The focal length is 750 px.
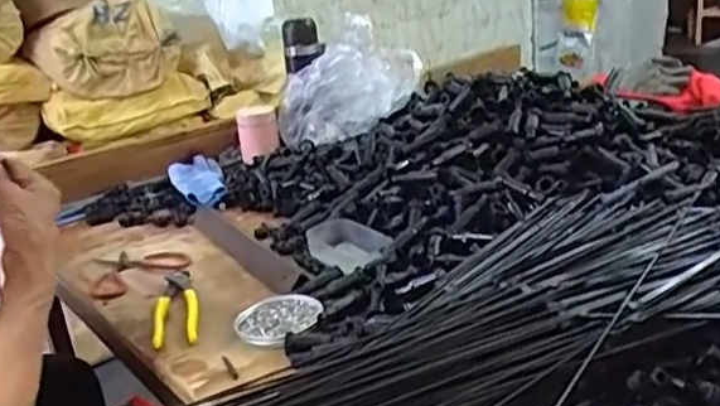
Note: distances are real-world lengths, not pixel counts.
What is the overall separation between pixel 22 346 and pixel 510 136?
1.961ft

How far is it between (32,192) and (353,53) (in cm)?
57.3

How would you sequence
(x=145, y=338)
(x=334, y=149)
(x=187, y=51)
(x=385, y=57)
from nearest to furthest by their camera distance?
1. (x=145, y=338)
2. (x=334, y=149)
3. (x=385, y=57)
4. (x=187, y=51)

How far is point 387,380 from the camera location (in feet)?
1.78

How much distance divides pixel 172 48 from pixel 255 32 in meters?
0.25

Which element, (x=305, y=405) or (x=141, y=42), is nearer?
(x=305, y=405)

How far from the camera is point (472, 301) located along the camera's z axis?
637 millimetres

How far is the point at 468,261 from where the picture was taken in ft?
2.58

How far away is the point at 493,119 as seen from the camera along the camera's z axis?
0.98m

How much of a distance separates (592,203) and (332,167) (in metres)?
0.38

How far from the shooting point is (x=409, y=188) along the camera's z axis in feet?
3.03

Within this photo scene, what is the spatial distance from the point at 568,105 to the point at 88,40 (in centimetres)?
161.7

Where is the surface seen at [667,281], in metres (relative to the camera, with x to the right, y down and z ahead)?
(0.255, 0.065, 0.616)

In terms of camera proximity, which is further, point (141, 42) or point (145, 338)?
point (141, 42)

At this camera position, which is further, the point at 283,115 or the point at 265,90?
the point at 265,90

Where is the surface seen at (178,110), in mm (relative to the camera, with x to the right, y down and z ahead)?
(-559, -285, 2302)

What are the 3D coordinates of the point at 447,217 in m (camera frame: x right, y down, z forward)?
(0.100, 0.017, 0.856)

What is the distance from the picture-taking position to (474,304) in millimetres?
628

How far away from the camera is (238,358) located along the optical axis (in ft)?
2.42

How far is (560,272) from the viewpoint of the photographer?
64.5cm

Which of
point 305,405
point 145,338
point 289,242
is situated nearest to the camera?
point 305,405

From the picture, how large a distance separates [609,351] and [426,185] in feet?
1.25

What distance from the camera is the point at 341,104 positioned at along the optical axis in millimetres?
1217
